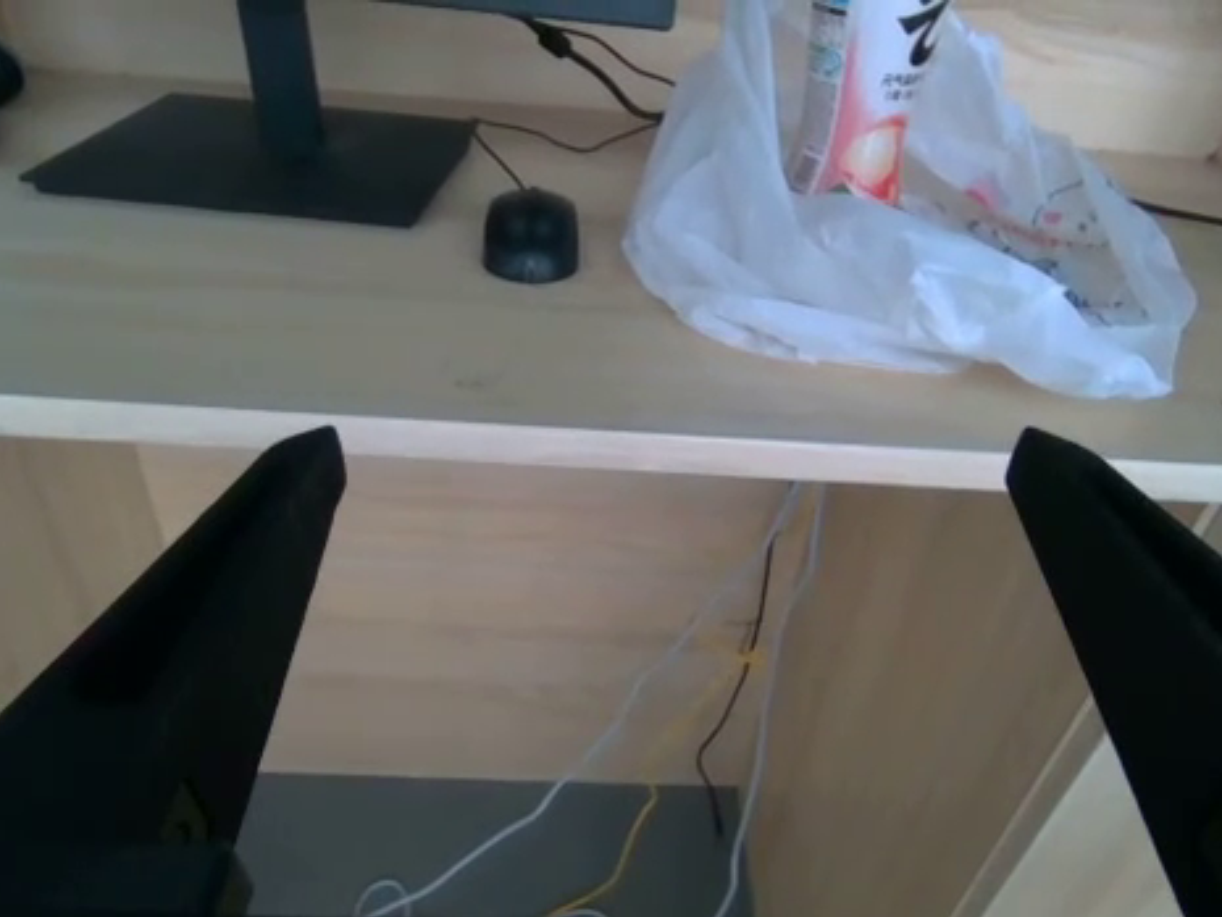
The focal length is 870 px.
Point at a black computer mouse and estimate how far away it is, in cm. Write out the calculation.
Position in the image: (529, 219)
Edges: (484, 236), (576, 236)
Span in pixels = 576 - 484 = 92 px
Real span ~ 4.9 cm
Distance from the camera = focal length * real span / span in pixels = 870 * 4.9 / 92 = 46.3 cm
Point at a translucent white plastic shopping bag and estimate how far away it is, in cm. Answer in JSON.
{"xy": [1015, 274], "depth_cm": 34.3}
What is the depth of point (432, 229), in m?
0.500
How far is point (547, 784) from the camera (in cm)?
128.1
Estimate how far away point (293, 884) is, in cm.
116.5
